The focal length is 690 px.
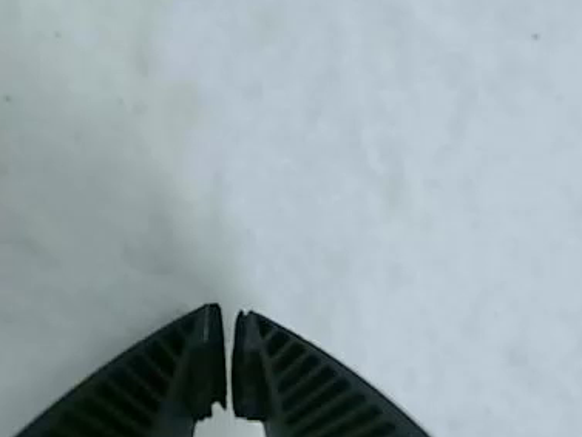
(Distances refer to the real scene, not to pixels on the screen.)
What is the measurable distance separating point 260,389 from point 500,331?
0.173ft

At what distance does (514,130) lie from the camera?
132 mm

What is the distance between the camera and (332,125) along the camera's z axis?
12.7cm

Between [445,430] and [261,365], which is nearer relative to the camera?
[261,365]

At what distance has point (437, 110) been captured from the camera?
12.9 cm

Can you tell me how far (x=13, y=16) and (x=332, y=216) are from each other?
6.5 centimetres

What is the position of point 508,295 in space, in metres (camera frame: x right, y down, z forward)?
(0.042, 0.015, 0.136)

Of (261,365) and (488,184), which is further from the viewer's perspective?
(488,184)

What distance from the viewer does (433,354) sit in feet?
0.446

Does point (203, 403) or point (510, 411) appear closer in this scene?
point (203, 403)

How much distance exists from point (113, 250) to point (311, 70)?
0.158ft

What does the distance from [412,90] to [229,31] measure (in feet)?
0.114

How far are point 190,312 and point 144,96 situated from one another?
40 millimetres

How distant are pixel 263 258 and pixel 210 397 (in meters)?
0.027

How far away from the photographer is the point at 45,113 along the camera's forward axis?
0.120m

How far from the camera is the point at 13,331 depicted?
124mm

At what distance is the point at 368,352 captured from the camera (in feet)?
0.440

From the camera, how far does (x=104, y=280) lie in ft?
0.410

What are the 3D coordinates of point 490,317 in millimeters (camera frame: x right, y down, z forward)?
(39, 19, 136)

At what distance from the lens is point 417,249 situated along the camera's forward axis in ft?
0.435

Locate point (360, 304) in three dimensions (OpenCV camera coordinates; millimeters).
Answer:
(13, 16, 132)
